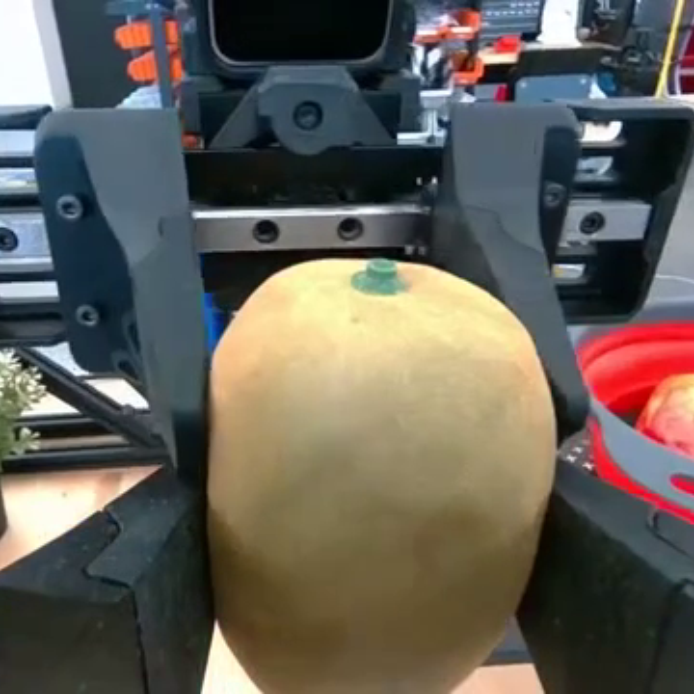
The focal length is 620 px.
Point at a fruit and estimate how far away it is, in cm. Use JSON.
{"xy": [380, 455], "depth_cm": 7.0}
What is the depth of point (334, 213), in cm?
14.4
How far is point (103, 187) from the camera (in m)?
0.120
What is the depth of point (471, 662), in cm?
8.1
